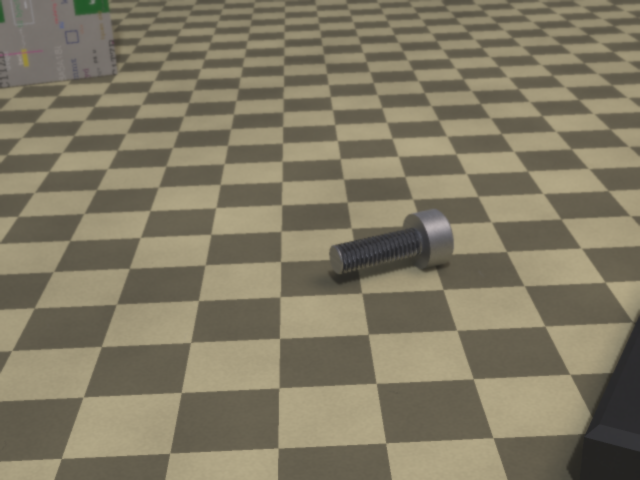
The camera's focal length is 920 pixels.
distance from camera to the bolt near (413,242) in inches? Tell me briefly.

9.6 inches.

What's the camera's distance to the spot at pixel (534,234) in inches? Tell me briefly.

Looks like 10.5 inches.

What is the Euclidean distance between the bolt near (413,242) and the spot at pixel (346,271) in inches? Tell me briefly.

Looks like 0.8 inches.

